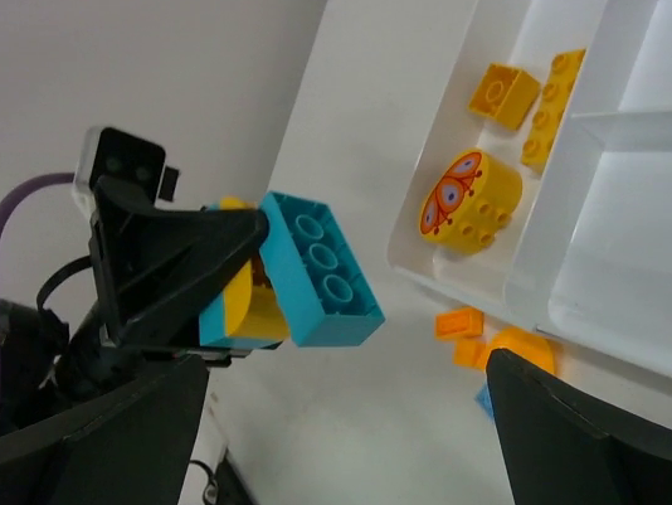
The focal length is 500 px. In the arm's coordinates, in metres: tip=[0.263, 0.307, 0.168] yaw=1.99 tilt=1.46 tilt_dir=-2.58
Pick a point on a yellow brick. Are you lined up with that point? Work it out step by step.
Yellow brick: at (551, 105)
Where the gripper would land, going straight down: (609, 429)
Gap right in the picture ≈ 0.029 m (measured in the arm's xy plane; from this camera angle, the point appears left of the landing spot)
Gap up in the picture ≈ 0.164 m
Picture right, in the arm's axes = (cos(yaw), sin(yaw)) = (cos(1.99), sin(1.99)) = (-0.407, 0.913)
Picture up, in the arm's axes = (-sin(yaw), cos(yaw)) = (-0.913, -0.407)
Move = gap right × picture right + gap up × picture up = 0.029 × (-0.407, 0.913) + 0.164 × (-0.913, -0.407) = (-0.162, -0.040) m
Target = tip + move = (0.263, 0.307) + (-0.162, -0.040) = (0.101, 0.267) m
Distance to move = √((-0.162)² + (-0.040)²) = 0.167 m
Lined up (within 0.02 m)? 0.167 ≥ 0.02, so no
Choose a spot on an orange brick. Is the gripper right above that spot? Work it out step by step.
Orange brick: at (504, 92)
Where the gripper would land, going straight down: (609, 429)
Gap right in the picture ≈ 0.006 m (measured in the arm's xy plane; from this camera angle, the point appears left of the landing spot)
Gap up in the picture ≈ 0.195 m
Picture right, in the arm's axes = (cos(yaw), sin(yaw)) = (cos(1.99), sin(1.99)) = (-0.407, 0.913)
Picture up, in the arm's axes = (-sin(yaw), cos(yaw)) = (-0.913, -0.407)
Move = gap right × picture right + gap up × picture up = 0.006 × (-0.407, 0.913) + 0.195 × (-0.913, -0.407) = (-0.180, -0.074) m
Target = tip + move = (0.263, 0.307) + (-0.180, -0.074) = (0.083, 0.233) m
Distance to move = √((-0.180)² + (-0.074)²) = 0.195 m
Lined up (within 0.02 m)? 0.195 ≥ 0.02, so no
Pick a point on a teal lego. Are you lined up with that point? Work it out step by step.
Teal lego: at (325, 271)
Where the gripper would land, going straight down: (609, 429)
Gap right in the picture ≈ -0.023 m
Gap up in the picture ≈ 0.045 m
Picture right, in the arm's axes = (cos(yaw), sin(yaw)) = (cos(1.99), sin(1.99)) = (-0.407, 0.913)
Picture up, in the arm's axes = (-sin(yaw), cos(yaw)) = (-0.913, -0.407)
Move = gap right × picture right + gap up × picture up = -0.023 × (-0.407, 0.913) + 0.045 × (-0.913, -0.407) = (-0.032, -0.039) m
Target = tip + move = (0.263, 0.307) + (-0.032, -0.039) = (0.231, 0.268) m
Distance to move = √((-0.032)² + (-0.039)²) = 0.050 m
Lined up (within 0.02 m)? 0.050 ≥ 0.02, so no
